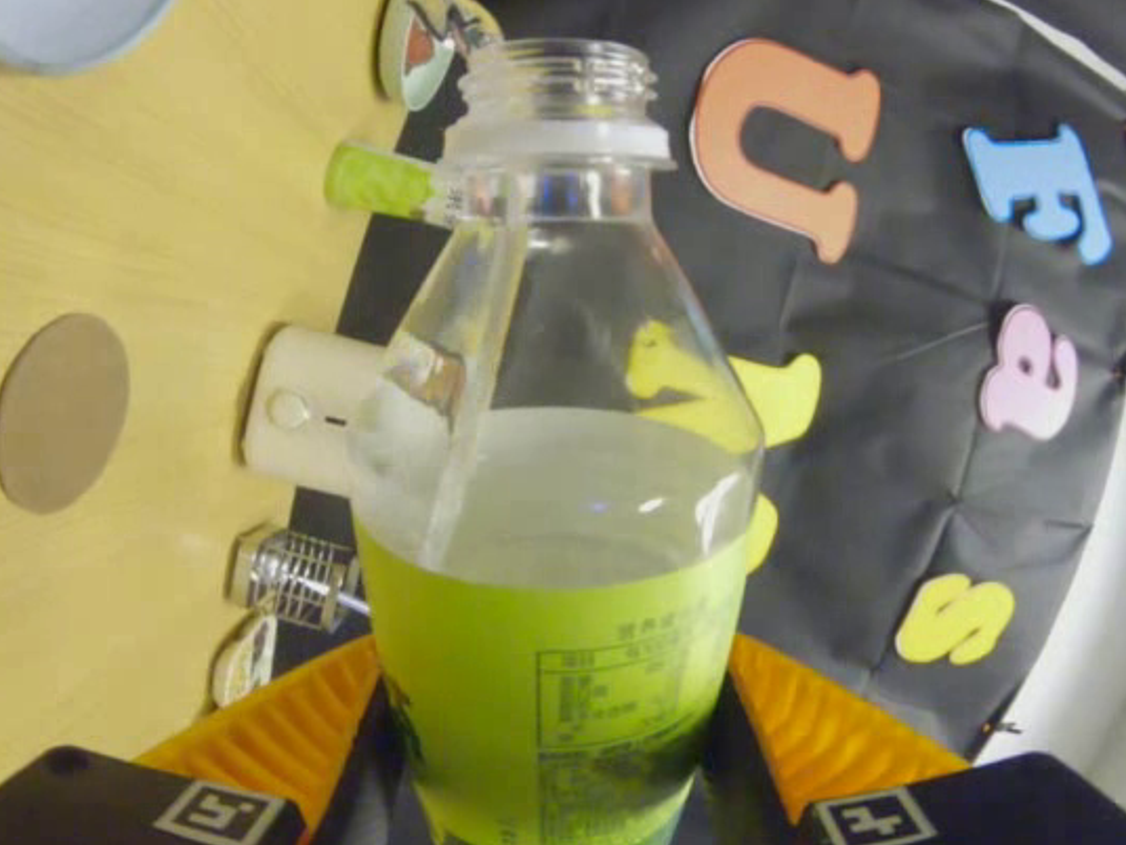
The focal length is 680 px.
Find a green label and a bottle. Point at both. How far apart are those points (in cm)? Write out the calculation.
Green label: pixel (549, 682), depth ≈ 8.8 cm
Bottle: pixel (557, 425), depth ≈ 8.8 cm
Offset across the image ≈ 4.4 cm
Depth offset = 8.8 - 8.8 = 0.0 cm
Total distance = √(offset across the image² + depth offset²) = √(4.4² + 0.0²) = 4.4 cm
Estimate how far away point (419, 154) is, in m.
0.792
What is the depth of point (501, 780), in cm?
9.5
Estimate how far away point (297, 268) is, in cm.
62.4
